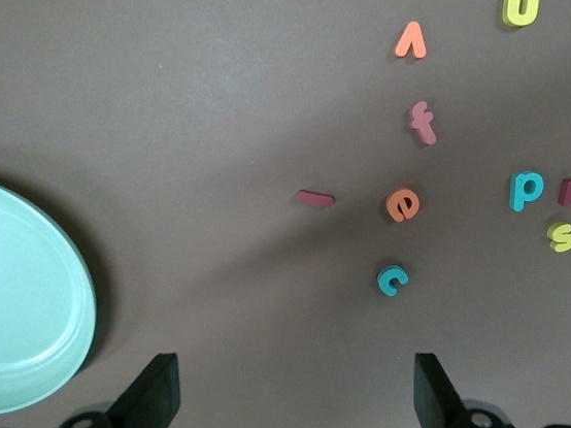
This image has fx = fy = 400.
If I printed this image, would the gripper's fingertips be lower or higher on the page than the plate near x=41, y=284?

lower

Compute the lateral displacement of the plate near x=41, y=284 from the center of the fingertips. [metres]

0.209 metres to the left

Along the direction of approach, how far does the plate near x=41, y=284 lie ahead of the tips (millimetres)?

144 millimetres

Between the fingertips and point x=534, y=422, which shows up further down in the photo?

point x=534, y=422

